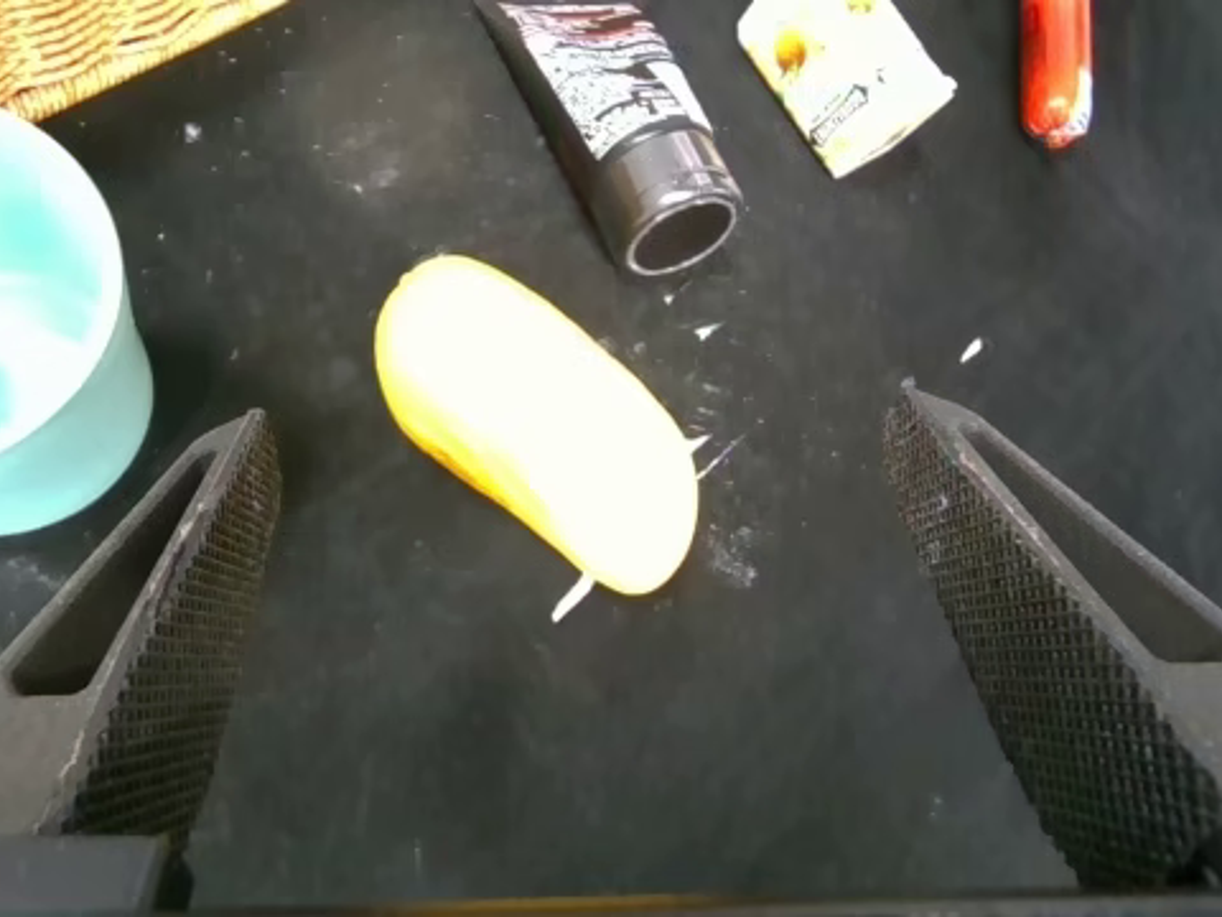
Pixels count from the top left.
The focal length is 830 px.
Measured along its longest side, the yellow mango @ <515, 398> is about 11.4 centimetres.
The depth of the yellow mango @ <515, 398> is 23.4 centimetres.
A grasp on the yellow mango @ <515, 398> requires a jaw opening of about 5.5 centimetres.
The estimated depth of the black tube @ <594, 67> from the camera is 29.4 centimetres.
